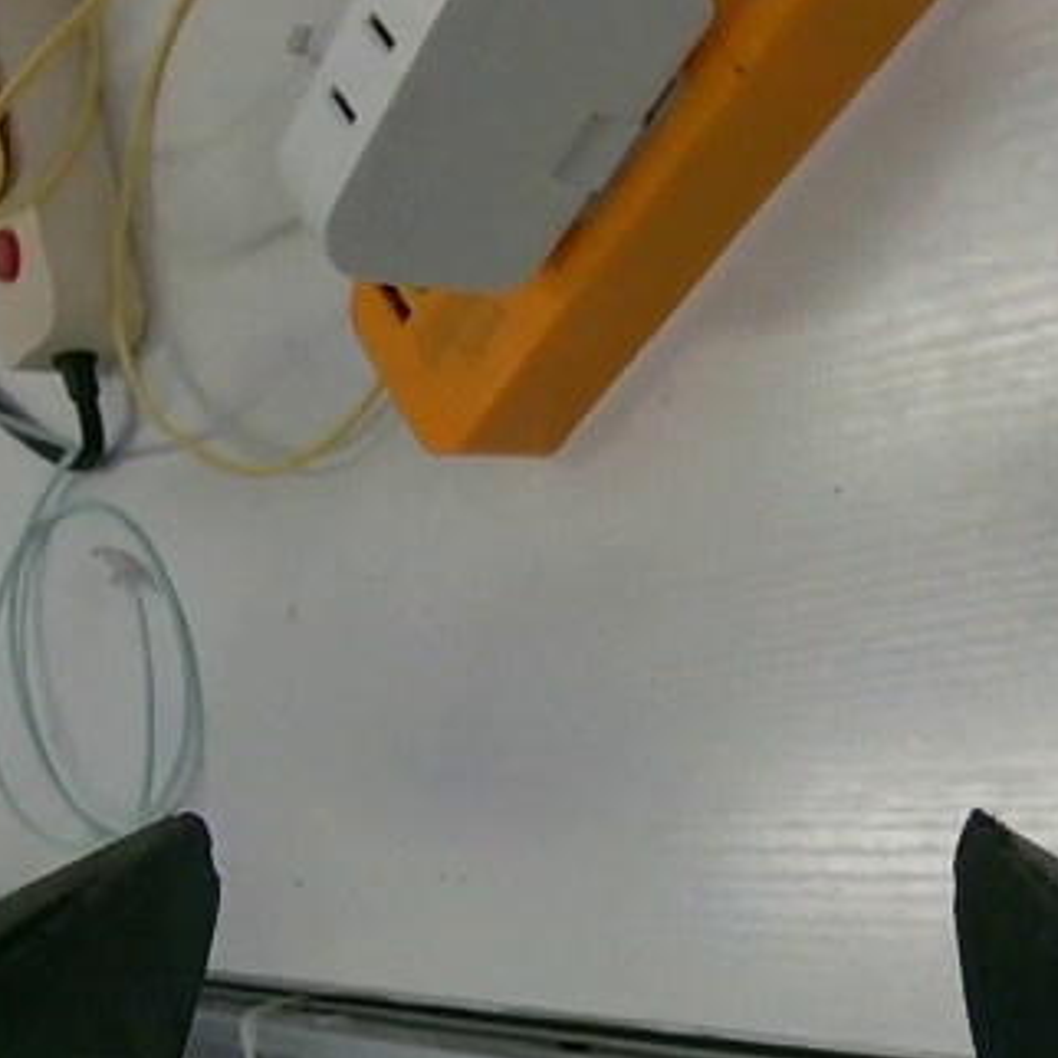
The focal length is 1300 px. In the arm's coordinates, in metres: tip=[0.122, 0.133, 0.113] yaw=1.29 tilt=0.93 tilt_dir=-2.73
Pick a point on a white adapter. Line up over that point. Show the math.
White adapter: at (507, 47)
Going straight down, the gripper lands at: (1001, 699)
Gap right in the picture ≈ -0.047 m
Gap up in the picture ≈ 0.103 m
Picture right, in the arm's axes = (cos(yaw), sin(yaw)) = (cos(1.29), sin(1.29)) = (0.277, 0.961)
Picture up, in the arm's axes = (-sin(yaw), cos(yaw)) = (-0.961, 0.277)
Move = gap right * picture right + gap up * picture up = -0.047 * (0.277, 0.961) + 0.103 * (-0.961, 0.277) = (-0.112, -0.017) m
Target = tip + move = (0.122, 0.133) + (-0.112, -0.017) = (0.010, 0.116) m
Distance to move = sqrt((-0.112)^2 + (-0.017)^2) = 0.113 m
Lined up before the move (within 0.02 m)? 0.113 >= 0.02, so no
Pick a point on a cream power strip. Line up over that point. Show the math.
Cream power strip: at (41, 257)
Going straight down, the gripper lands at: (1001, 699)
Gap right in the picture ≈ -0.288 m
Gap up in the picture ≈ 0.096 m
Picture right, in the arm's axes = (cos(yaw), sin(yaw)) = (cos(1.29), sin(1.29)) = (0.277, 0.961)
Picture up, in the arm's axes = (-sin(yaw), cos(yaw)) = (-0.961, 0.277)
Move = gap right * picture right + gap up * picture up = -0.288 * (0.277, 0.961) + 0.096 * (-0.961, 0.277) = (-0.172, -0.250) m
Target = tip + move = (0.122, 0.133) + (-0.172, -0.250) = (-0.050, -0.117) m
Distance to move = sqrt((-0.172)^2 + (-0.250)^2) = 0.303 m
Lined up before the move (within 0.02 m)? 0.303 >= 0.02, so no
